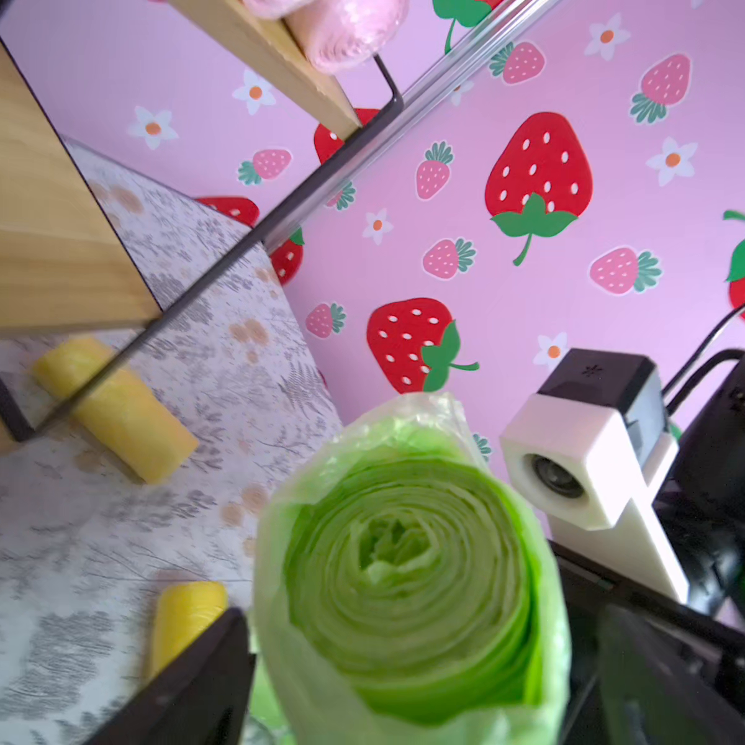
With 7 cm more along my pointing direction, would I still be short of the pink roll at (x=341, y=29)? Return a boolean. True
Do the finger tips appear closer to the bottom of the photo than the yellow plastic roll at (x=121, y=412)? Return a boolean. True.
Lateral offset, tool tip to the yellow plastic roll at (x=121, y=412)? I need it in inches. 11 in to the left.
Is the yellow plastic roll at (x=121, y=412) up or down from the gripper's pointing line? Down.
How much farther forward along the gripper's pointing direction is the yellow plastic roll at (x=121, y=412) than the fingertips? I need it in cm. 25 cm.
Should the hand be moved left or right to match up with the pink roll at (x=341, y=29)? Left.
